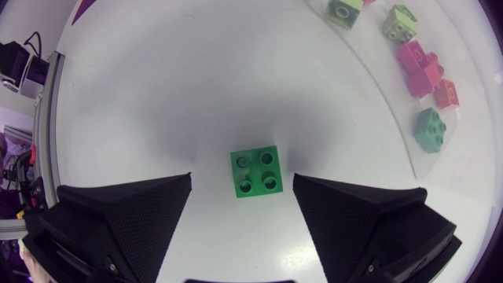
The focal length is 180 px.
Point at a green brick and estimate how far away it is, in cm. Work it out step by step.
Location: (256, 172)
Endpoints: (233, 175), (279, 168)
Size in pixels = √((279 − 233)² + (175 − 168)²) = 47 px
Physical size ≈ 3.1 cm
Distance from the camera = focal length × physical size / size in pixels = 180 × 3.1 / 47 = 11.9 cm
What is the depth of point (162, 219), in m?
0.070
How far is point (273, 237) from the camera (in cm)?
12.3
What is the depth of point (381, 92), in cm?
12.7
